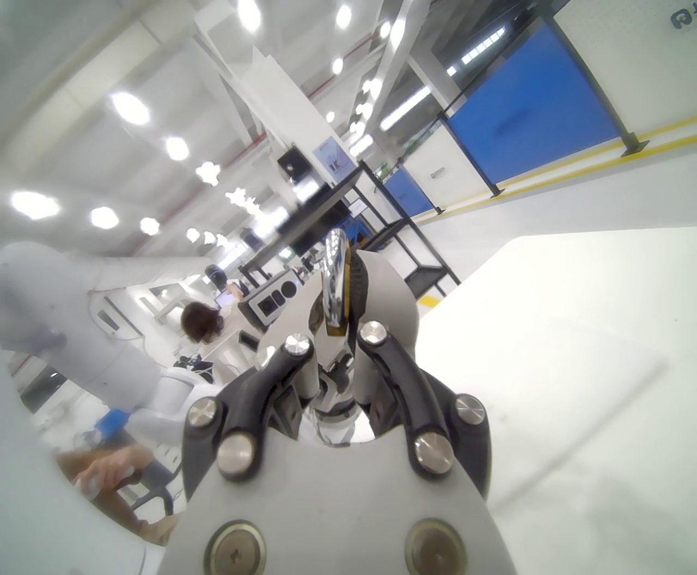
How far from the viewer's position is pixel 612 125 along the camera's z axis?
168.7cm

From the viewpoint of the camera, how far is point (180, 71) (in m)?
2.641

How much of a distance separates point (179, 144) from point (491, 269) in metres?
4.231

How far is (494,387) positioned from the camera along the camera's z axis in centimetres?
35.3

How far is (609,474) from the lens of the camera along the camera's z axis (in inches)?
7.74

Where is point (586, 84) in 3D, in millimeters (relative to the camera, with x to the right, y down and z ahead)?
(1580, -1248, 1619)

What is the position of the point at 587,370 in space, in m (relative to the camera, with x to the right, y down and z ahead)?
(0.270, 0.112, 0.283)

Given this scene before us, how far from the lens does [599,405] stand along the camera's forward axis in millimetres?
245

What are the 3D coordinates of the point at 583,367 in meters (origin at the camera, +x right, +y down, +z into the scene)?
(0.270, 0.110, 0.289)

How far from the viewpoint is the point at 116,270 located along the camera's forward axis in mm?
4184

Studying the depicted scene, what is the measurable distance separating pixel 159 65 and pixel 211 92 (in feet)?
2.502

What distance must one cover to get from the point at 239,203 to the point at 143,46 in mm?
3443

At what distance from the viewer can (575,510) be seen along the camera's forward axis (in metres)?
0.194

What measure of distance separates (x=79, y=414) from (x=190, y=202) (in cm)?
353.3

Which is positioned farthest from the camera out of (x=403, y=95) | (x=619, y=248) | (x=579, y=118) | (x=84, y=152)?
(x=403, y=95)

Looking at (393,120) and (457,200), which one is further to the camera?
(393,120)

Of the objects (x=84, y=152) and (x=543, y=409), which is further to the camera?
(x=84, y=152)

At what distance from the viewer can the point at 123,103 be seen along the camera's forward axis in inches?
97.31

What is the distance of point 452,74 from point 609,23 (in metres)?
4.179

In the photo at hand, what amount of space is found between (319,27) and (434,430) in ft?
14.570

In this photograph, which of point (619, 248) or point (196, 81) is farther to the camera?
point (196, 81)

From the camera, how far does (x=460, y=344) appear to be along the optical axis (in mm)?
478

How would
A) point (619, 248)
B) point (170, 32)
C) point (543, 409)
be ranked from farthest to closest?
point (170, 32)
point (619, 248)
point (543, 409)
